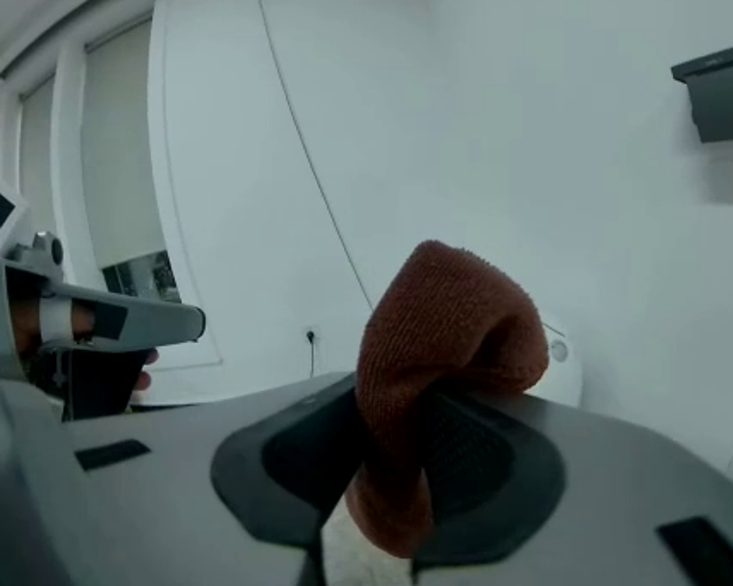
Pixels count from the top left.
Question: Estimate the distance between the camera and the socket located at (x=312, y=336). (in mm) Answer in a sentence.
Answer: The socket located at (x=312, y=336) is at a depth of 1327 mm.

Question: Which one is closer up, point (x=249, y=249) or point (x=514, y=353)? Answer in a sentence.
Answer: Of point (x=249, y=249) and point (x=514, y=353), the lower depth value goes to point (x=514, y=353).

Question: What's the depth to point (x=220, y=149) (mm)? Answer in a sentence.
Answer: Measured from the camera, point (x=220, y=149) is 1047 mm away.

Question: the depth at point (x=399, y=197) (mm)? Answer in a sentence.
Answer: The depth of point (x=399, y=197) is 1146 mm.

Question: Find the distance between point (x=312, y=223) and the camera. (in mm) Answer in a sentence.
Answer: From where the picture was taken, point (x=312, y=223) is about 1170 mm away.

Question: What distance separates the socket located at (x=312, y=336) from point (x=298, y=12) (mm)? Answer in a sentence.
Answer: The socket located at (x=312, y=336) and point (x=298, y=12) are 1675 mm apart.

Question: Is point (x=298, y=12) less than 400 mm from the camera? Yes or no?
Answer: no

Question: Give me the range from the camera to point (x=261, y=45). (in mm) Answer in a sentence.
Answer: The distance from the camera to point (x=261, y=45) is 891 mm.

